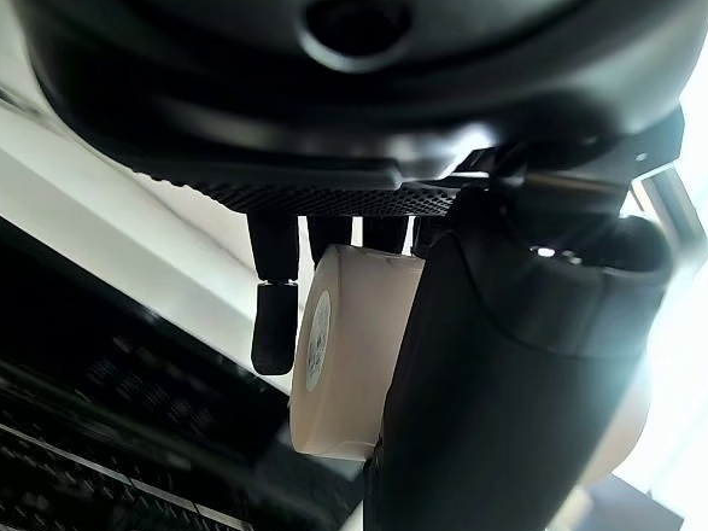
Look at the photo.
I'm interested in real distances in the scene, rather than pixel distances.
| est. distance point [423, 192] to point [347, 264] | 1 inch. |
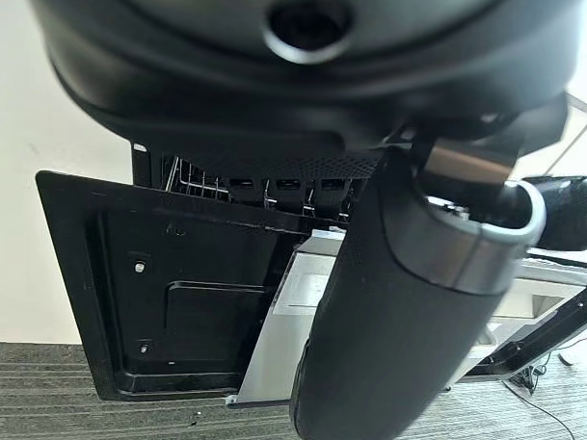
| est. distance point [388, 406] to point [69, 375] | 31 inches. |
